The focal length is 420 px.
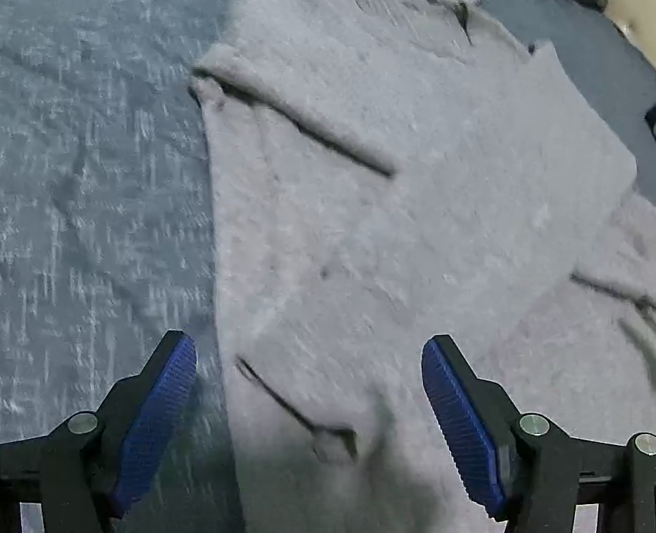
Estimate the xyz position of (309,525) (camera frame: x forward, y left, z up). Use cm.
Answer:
(14.2, 0.6, -10.1)

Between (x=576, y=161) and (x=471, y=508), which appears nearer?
(x=471, y=508)

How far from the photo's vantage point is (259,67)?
8.97 inches

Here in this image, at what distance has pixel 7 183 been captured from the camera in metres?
0.160

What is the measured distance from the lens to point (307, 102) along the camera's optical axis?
235 mm

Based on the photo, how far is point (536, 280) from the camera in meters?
0.244

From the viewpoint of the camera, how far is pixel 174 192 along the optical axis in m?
0.202

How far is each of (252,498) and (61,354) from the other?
94mm

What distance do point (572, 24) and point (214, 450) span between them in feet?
3.353

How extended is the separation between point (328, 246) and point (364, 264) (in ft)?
0.067

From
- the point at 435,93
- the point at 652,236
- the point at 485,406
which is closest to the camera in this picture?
the point at 485,406

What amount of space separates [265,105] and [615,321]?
30.1cm

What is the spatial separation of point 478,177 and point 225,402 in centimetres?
21.4

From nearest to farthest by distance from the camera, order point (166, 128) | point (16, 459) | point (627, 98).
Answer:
point (16, 459) < point (166, 128) < point (627, 98)

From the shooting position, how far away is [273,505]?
141 mm

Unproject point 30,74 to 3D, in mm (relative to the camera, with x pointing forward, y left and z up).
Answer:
(188, 179, 111)

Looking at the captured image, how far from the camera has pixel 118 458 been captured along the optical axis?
0.067 metres

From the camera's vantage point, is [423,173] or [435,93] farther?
[435,93]

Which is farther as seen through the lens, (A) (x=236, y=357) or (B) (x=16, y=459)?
(A) (x=236, y=357)

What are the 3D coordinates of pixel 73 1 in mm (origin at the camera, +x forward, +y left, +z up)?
(231, 194, 198)

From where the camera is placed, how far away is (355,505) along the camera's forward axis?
0.504 ft

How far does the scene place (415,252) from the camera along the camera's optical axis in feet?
0.723

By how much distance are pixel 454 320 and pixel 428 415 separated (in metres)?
0.051
